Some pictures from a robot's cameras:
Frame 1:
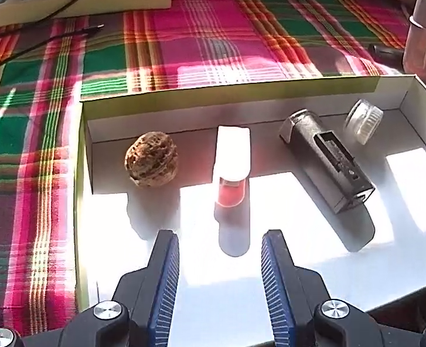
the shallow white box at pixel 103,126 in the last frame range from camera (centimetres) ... 21.2
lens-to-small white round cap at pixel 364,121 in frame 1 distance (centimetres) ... 21.8
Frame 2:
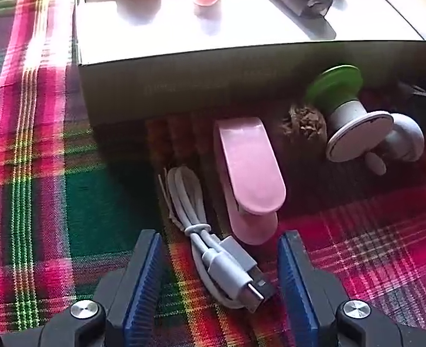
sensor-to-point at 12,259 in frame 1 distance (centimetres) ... 17.0
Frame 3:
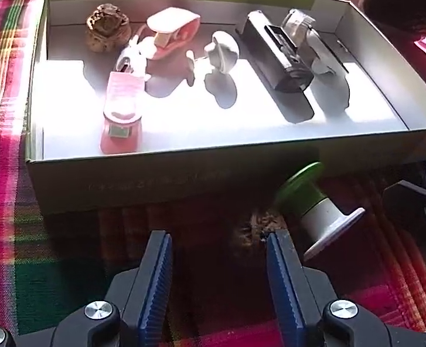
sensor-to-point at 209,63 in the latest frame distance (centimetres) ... 22.4
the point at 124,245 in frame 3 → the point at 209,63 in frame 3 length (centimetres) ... 13.3
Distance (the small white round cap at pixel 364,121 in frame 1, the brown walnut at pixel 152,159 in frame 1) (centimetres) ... 13.6
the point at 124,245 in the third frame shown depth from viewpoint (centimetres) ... 14.3
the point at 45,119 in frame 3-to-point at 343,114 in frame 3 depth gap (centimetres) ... 5.9
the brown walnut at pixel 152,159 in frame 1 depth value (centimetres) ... 18.5
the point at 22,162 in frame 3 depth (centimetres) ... 15.2
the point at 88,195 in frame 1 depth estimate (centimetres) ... 18.6
